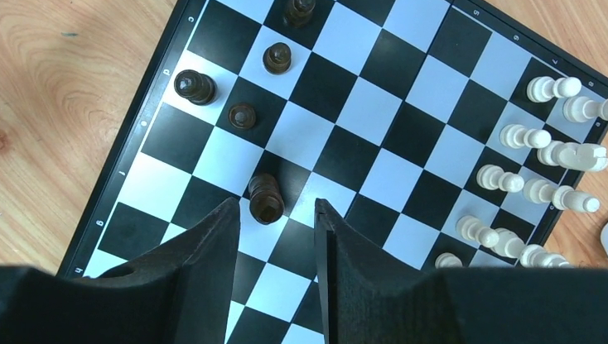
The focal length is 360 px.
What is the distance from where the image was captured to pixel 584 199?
0.206m

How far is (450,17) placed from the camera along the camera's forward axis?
0.704 feet

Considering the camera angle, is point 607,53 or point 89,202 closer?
point 89,202

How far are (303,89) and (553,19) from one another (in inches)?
7.22

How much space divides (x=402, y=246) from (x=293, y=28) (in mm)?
152

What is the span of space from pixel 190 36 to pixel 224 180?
8.3 cm

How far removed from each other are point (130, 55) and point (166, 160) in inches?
2.62

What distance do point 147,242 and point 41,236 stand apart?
0.224 ft

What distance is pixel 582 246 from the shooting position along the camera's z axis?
0.280m

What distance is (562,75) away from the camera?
233 millimetres

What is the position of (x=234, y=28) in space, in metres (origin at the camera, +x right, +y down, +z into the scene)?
(-0.039, -0.080, 0.195)

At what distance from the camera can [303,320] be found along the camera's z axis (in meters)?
0.233

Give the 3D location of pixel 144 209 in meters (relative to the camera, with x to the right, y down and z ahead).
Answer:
(-0.093, 0.022, 0.204)

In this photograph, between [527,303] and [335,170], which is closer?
[527,303]

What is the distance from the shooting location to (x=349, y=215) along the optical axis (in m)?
0.225

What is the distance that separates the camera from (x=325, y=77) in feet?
0.682

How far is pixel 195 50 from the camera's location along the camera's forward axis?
193 millimetres

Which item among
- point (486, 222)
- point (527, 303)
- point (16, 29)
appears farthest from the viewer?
point (486, 222)

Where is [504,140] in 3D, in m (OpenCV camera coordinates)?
(0.128, -0.021, 0.230)

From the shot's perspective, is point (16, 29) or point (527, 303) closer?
point (527, 303)

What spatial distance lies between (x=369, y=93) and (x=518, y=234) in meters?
0.144

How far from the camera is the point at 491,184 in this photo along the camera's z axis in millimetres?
227

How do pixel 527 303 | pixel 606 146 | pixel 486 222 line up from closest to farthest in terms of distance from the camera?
pixel 527 303, pixel 486 222, pixel 606 146
